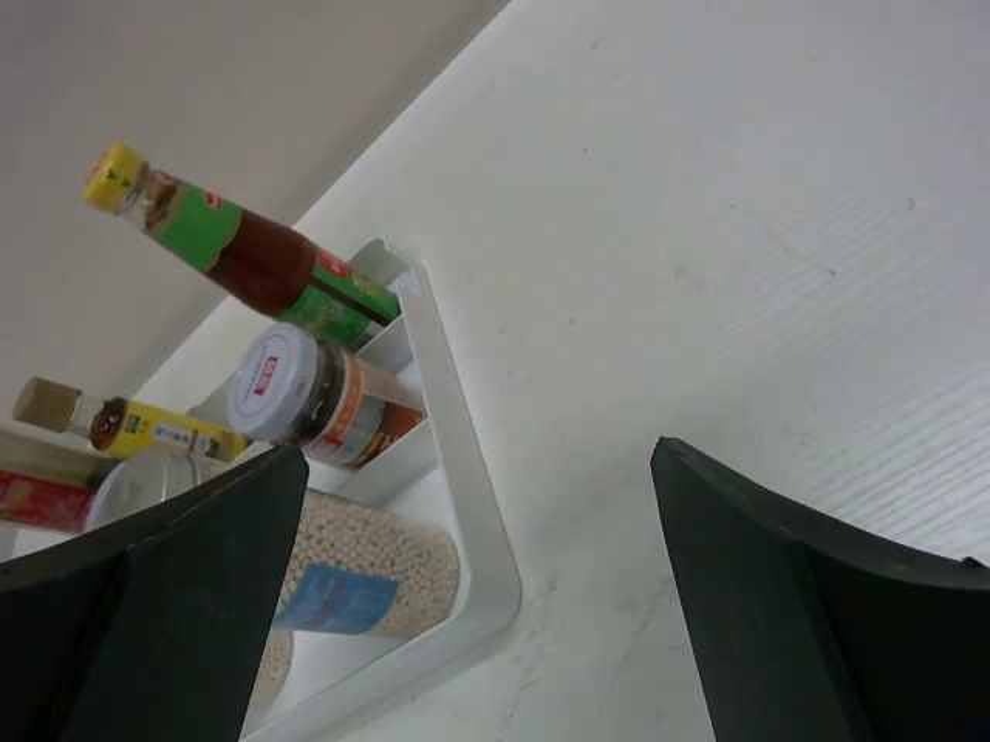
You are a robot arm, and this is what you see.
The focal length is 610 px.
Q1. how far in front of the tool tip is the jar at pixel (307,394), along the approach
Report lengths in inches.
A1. roughly 4 inches

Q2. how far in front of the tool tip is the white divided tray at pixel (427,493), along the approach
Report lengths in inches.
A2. roughly 3 inches

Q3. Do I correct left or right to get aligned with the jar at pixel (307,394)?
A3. left

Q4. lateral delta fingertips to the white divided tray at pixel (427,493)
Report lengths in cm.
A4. 3 centimeters left

